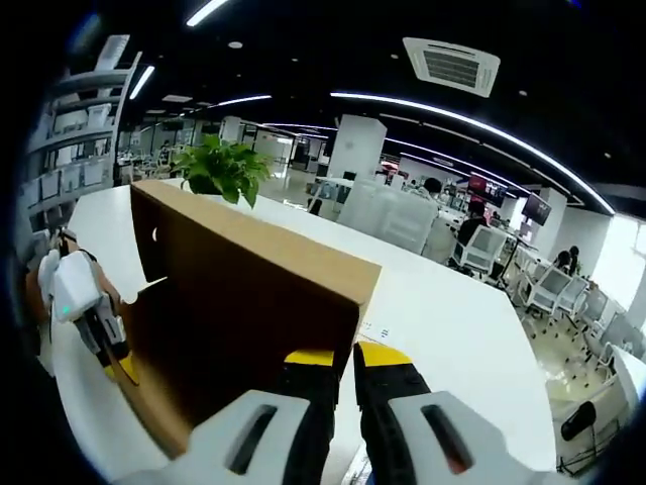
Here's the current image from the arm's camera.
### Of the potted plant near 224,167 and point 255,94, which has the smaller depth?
potted plant near 224,167

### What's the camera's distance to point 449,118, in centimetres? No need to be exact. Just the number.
345

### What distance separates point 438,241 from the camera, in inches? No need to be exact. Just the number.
111

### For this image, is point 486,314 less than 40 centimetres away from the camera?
no

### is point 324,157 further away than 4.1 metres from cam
yes

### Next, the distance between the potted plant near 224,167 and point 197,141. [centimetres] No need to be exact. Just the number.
641

